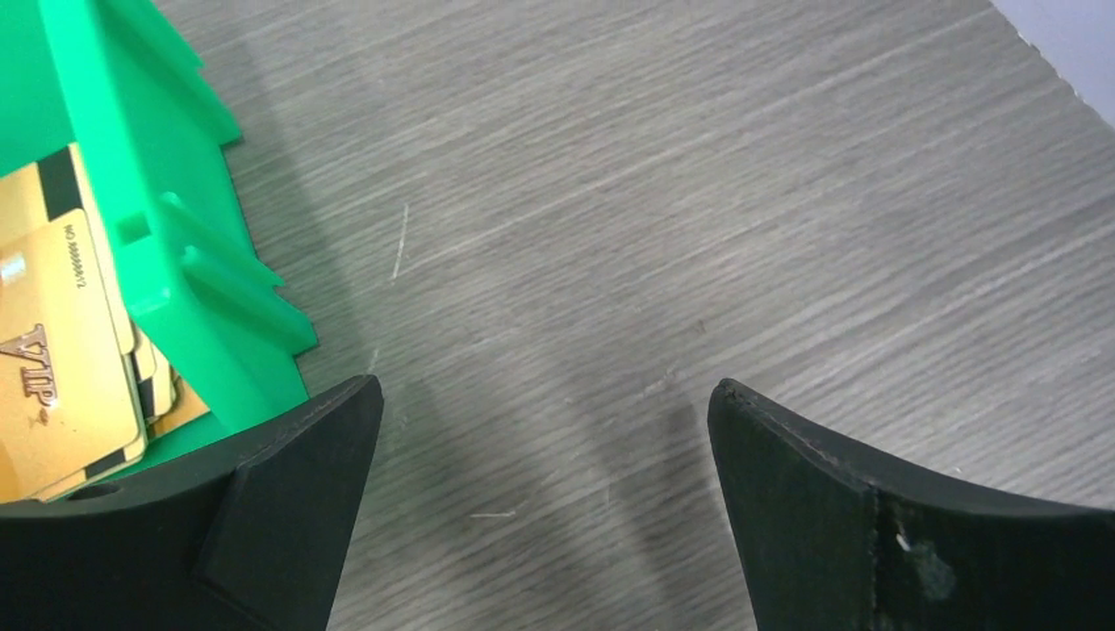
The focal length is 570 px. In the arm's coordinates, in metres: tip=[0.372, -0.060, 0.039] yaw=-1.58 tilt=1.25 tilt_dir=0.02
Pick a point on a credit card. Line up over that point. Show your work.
Credit card: at (71, 423)
Where the gripper would land: (547, 413)
Gap right in the image ≈ -0.134 m
Gap up in the image ≈ -0.006 m
Image right, in the arm's axes = (cos(yaw), sin(yaw)) = (cos(-1.58), sin(-1.58)) = (-0.009, -1.000)
Image up, in the arm's axes = (-sin(yaw), cos(yaw)) = (1.000, -0.009)
Move = gap right × image right + gap up × image up = -0.134 × (-0.009, -1.000) + (-0.006) × (1.000, -0.009) = (-0.005, 0.134) m
Target = tip + move = (0.372, -0.060) + (-0.005, 0.134) = (0.367, 0.074) m
Length of the move = √((-0.005)² + 0.134²) = 0.134 m
Already lined up (within 0.02 m)? 0.134 ≥ 0.02, so no
